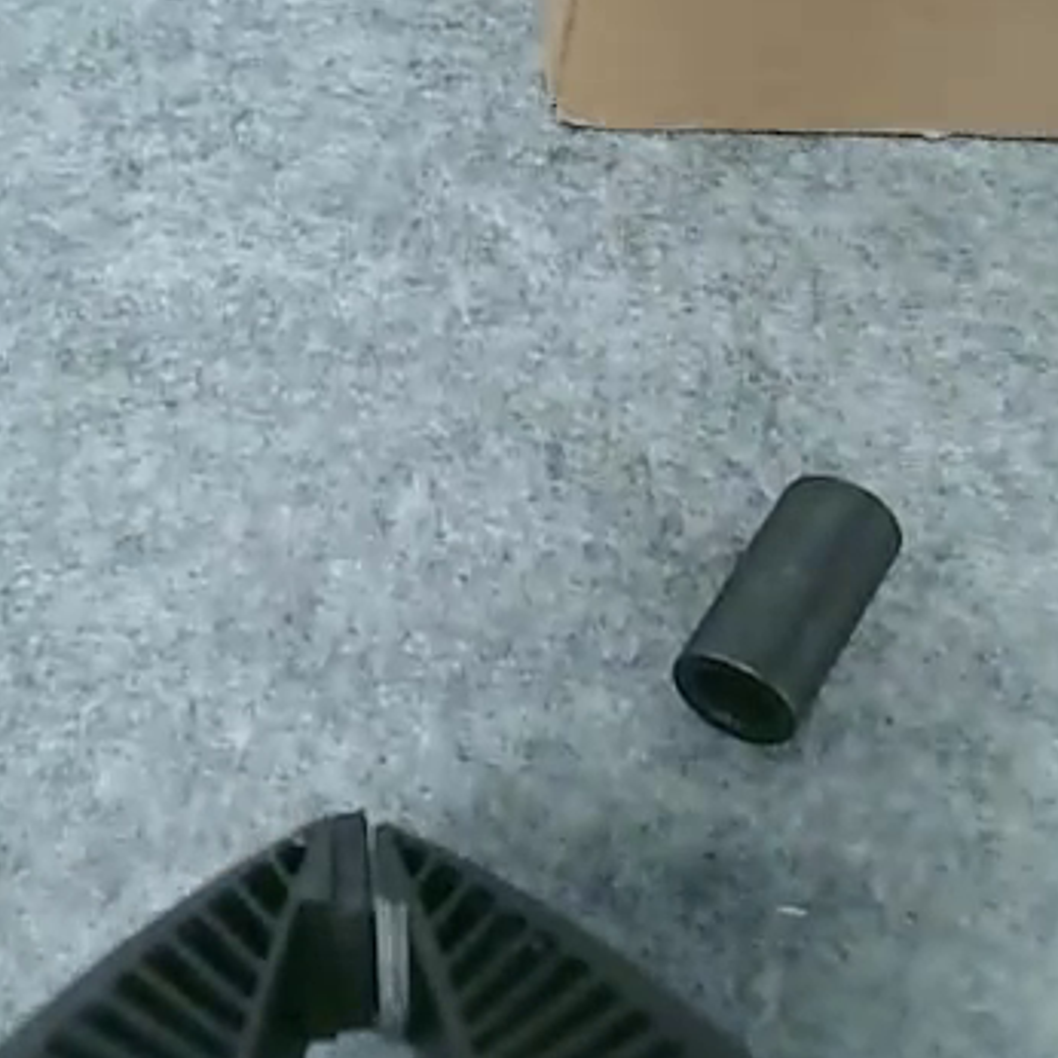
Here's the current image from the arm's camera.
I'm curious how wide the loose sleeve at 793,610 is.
That'd be about 17 millimeters.
